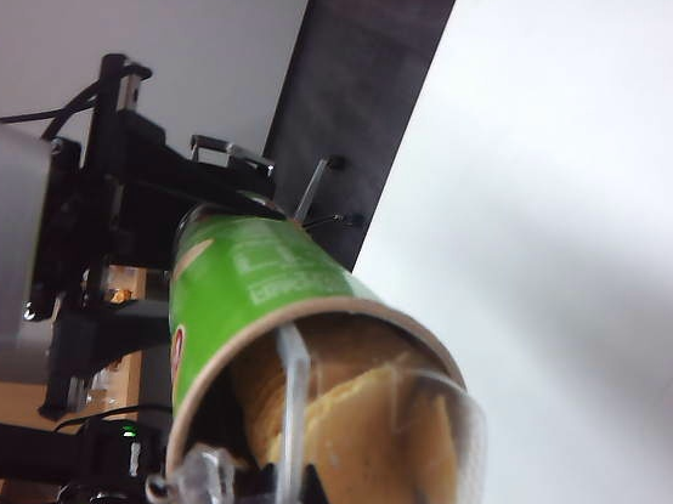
[request] Give me the difference in range between the point at (249,61) and the point at (434,318), the first being farther. Use metres. Digits only.
[reply] 2.38
[request] Distance of the dark panel seen at (365,79) from the lens? Use metres. Digits only.
[reply] 2.34
[request] Order the point at (464,354) and the point at (186,123) by distance to the camera: which is closest?
[reply] point at (464,354)
[request] Please determine how far apart the point at (434,318) and the dark panel seen at (365,79) are. Use metres. Digits only.
[reply] 2.07
[request] Depth to the point at (5,3), please. Use metres. Digits only.
[reply] 2.29
